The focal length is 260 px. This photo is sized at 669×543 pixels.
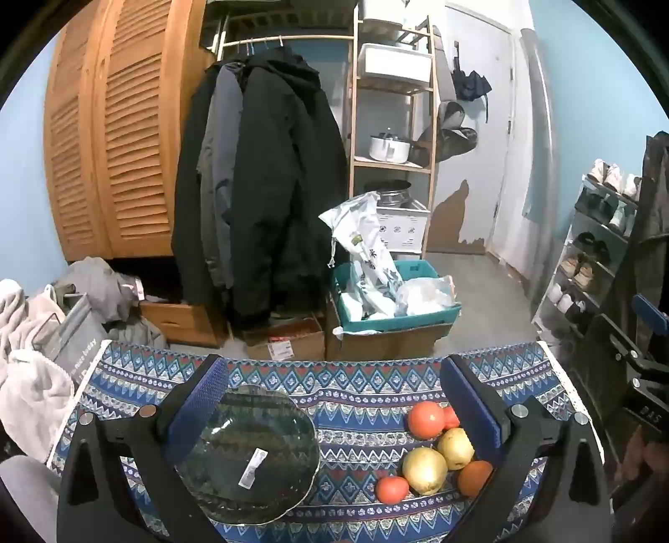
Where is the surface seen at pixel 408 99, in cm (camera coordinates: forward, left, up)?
(88.5, -33.2, 80.0)

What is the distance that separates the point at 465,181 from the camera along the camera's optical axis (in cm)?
155.3

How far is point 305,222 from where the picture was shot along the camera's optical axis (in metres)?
0.674

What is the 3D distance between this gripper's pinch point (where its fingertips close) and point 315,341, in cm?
74.5

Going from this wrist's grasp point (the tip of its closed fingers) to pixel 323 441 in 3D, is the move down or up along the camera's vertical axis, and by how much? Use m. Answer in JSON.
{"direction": "down", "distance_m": 0.206}

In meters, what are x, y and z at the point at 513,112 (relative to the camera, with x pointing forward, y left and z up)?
(1.211, -1.322, 1.234)

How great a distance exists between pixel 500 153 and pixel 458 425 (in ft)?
6.220

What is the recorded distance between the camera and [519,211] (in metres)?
1.469

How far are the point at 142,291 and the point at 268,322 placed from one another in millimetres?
548

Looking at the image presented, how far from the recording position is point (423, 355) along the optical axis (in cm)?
77.8

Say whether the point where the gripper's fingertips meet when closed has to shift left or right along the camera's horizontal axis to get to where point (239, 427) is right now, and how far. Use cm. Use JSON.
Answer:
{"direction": "left", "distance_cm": 15.9}

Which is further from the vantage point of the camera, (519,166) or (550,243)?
(519,166)

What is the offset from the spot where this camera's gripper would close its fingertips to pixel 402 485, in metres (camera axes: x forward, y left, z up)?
(0.126, -0.095, -0.242)

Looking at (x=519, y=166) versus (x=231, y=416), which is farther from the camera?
(x=519, y=166)

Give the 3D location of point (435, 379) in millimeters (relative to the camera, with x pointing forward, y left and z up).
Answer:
(456, -205, -194)

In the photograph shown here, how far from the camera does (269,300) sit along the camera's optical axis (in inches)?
28.24

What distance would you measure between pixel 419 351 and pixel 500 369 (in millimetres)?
307

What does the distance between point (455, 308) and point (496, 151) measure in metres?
1.517

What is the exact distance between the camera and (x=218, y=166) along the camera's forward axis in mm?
532

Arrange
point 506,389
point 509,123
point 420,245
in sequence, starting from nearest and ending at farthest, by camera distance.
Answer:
point 506,389 < point 420,245 < point 509,123

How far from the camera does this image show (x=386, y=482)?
26.5 centimetres

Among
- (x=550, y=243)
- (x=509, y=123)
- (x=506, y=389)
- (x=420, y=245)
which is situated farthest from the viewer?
(x=509, y=123)

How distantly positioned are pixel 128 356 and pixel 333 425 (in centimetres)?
47.7

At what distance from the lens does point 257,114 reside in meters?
0.504

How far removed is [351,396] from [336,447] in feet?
0.354

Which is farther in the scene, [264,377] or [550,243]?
[550,243]

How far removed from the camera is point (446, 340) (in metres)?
1.078
